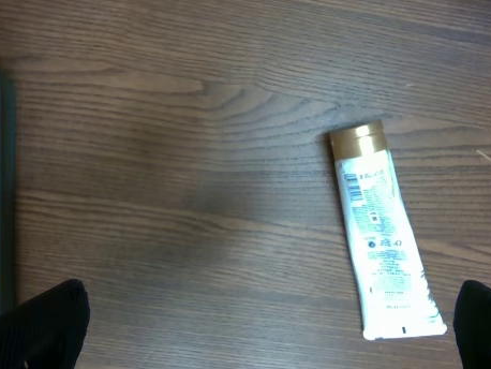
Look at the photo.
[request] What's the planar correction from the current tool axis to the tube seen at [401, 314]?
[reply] right 124mm / down 181mm
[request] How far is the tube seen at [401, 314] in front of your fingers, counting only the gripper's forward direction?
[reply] 160mm
